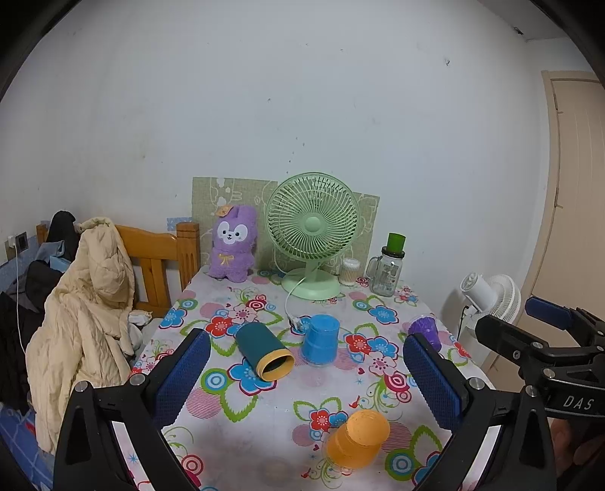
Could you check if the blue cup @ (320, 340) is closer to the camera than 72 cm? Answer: Yes
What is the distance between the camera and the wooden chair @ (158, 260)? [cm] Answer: 68.0 cm
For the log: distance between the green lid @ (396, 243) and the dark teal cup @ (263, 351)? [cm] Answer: 48.3 cm
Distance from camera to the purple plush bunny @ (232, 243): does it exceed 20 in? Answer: Yes
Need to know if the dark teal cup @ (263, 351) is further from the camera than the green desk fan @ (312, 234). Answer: No
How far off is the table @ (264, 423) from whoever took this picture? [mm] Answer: 272 mm
